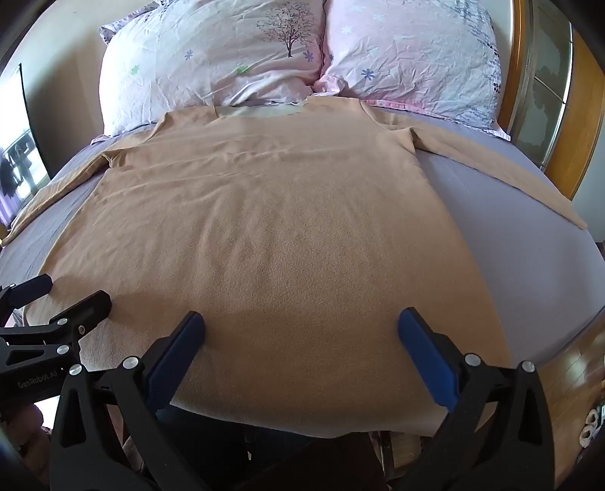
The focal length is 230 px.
* **the spot at pixel 409,388 depth:** 0.087 m.
* **camera range to the spot at pixel 324,386:** 0.092 m.
* **greater camera distance (the spot at pixel 405,211, the spot at pixel 304,62):** The spot at pixel 304,62.
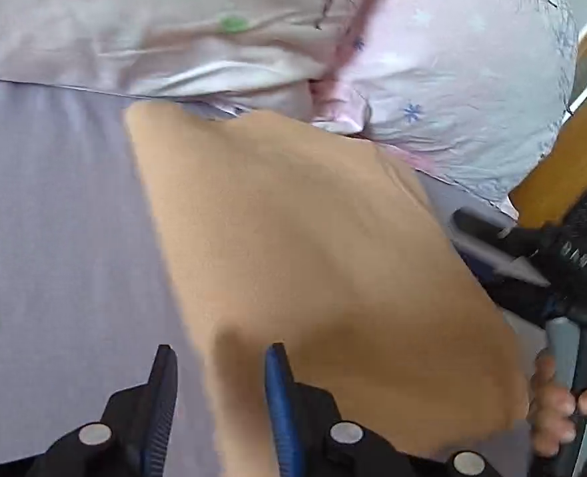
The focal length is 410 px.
* **the spot at pixel 327,194 depth:** 0.262 m.
* **camera range to the spot at pixel 339,460:** 0.072 m.
* **greater camera distance (the spot at pixel 388,68, the spot at pixel 436,152):** The spot at pixel 436,152.
